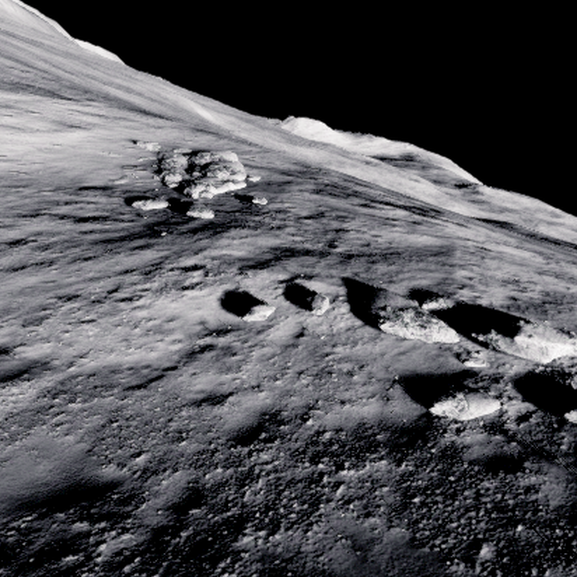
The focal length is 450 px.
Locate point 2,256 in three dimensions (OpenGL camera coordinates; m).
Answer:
(-7.19, 0.76, -10.99)

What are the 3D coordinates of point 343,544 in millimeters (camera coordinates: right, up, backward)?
(607, -2826, -4680)

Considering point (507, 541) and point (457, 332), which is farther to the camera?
point (457, 332)

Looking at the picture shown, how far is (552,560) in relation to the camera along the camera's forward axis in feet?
15.2

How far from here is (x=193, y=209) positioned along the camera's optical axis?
1331 cm

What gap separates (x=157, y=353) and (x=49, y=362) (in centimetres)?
190

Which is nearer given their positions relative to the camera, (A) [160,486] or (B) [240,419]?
(A) [160,486]

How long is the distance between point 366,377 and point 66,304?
6.29m

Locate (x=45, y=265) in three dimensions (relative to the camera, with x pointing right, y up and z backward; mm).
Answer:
(-5902, 530, -10667)

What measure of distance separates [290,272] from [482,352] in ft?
14.7

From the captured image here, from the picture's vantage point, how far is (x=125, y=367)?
7.64 m

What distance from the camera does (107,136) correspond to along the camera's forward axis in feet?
72.1

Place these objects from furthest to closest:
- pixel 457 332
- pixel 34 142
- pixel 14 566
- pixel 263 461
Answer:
pixel 34 142 → pixel 457 332 → pixel 263 461 → pixel 14 566

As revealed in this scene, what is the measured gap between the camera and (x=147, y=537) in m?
4.64

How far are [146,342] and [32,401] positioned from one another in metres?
2.18

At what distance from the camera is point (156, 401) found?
270 inches

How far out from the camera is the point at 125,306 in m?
9.15

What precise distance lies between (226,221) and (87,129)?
13096 millimetres

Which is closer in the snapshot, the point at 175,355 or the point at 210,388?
the point at 210,388

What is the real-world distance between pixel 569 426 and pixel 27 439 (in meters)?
8.05

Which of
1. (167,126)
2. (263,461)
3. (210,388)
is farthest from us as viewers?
(167,126)

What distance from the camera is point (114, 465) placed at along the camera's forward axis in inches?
219

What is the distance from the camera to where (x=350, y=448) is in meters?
6.07
